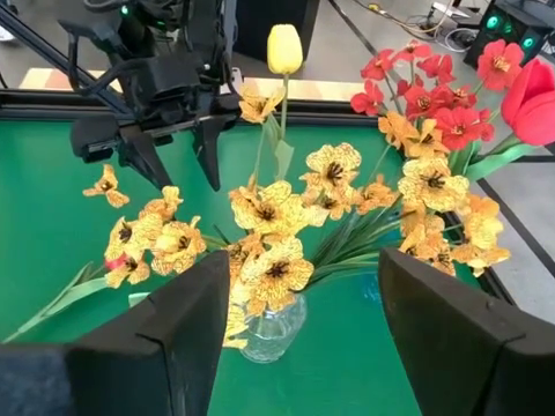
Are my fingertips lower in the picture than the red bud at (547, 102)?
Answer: Yes.
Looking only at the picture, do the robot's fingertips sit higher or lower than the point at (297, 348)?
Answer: Higher.
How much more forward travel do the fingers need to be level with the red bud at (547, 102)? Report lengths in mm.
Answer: 151 mm.
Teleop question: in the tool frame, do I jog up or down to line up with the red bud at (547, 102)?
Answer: Up.
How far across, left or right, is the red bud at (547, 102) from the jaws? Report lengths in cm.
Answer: Right by 17.1 cm.
